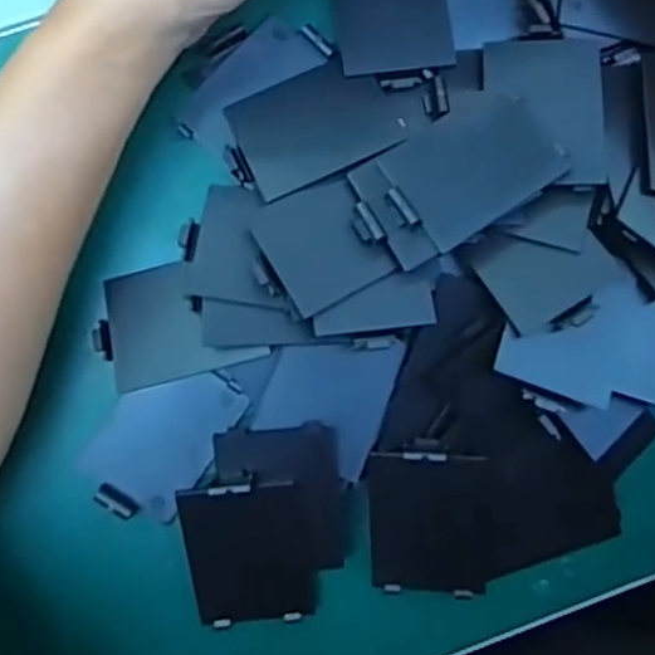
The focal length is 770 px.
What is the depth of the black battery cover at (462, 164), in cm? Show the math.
Endpoints: (411, 211), (539, 122)
Actual span ≈ 5.9 cm
Span in pixels = sqrt((539 - 411)^2 + (211 - 122)^2) = 156 px
Distance from the camera = focal length * actual span / span in pixels = 770 * 5.9 / 156 = 29.1 cm
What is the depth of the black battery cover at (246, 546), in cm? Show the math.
Endpoints: (236, 483), (262, 619)
Actual span ≈ 5.3 cm
Span in pixels = sqrt((262 - 236)^2 + (619 - 483)^2) = 138 px
Distance from the camera = focal length * actual span / span in pixels = 770 * 5.3 / 138 = 29.6 cm
